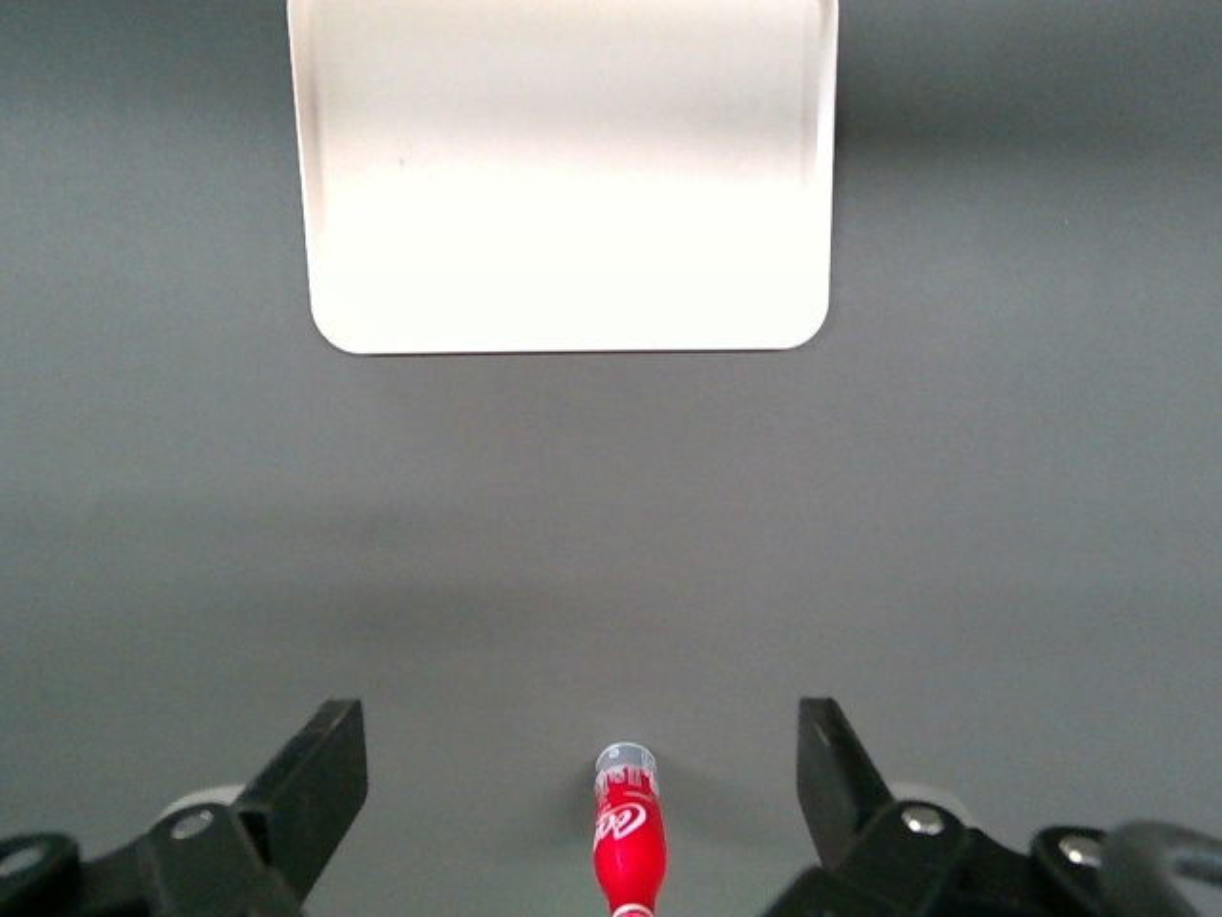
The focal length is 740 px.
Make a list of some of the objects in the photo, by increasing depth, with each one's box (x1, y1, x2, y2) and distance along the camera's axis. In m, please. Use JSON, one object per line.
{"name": "red soda bottle", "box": [594, 743, 666, 917], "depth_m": 0.514}
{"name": "white tray", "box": [288, 0, 838, 353], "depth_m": 0.524}

